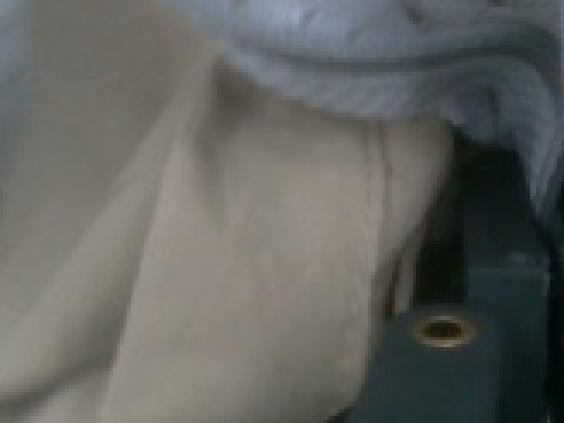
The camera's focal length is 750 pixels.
Query: What's nearer the camera in this picture, the spot at 98,180 or the spot at 472,125?
A. the spot at 98,180
B. the spot at 472,125
Result: B
Query: How far is the spot at 407,159 from me, looking through this camera?
A. 0.061 m
B. 0.102 m
Result: B
Query: Where along the depth axis is the spot at 490,245, counting from the camera?
A. 0.048 m
B. 0.079 m
Result: B
Query: Of the spot at 84,345 and the spot at 73,5, is the latter farther from the camera?
A. No
B. Yes
Result: B
Query: What's the 3D distance the spot at 73,5 to the spot at 476,397?
A. 0.103 m
B. 0.169 m
C. 0.063 m
D. 0.276 m
Result: A
